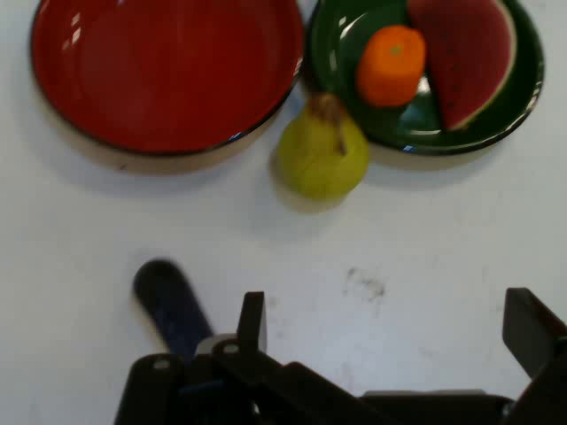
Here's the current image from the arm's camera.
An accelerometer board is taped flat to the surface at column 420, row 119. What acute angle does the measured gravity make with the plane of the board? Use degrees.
89°
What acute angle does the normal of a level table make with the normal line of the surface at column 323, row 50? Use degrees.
46°
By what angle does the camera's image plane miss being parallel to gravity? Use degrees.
69°
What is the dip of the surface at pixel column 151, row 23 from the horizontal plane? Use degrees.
3°
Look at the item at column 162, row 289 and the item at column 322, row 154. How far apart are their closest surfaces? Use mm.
111 millimeters
